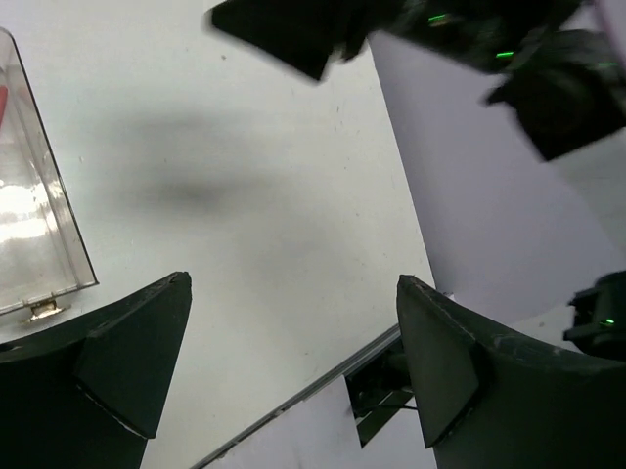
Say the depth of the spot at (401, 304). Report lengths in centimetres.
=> It's roughly 14.3 cm from the lens.
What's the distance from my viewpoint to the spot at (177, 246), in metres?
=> 0.450 m, roughly.
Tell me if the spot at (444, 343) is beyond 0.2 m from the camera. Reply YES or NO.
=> NO
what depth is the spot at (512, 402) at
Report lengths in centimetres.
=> Roughly 6.5 cm from the viewpoint.
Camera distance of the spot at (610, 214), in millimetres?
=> Depth: 634 mm.
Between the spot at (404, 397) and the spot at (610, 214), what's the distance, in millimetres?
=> My estimate is 467 mm.
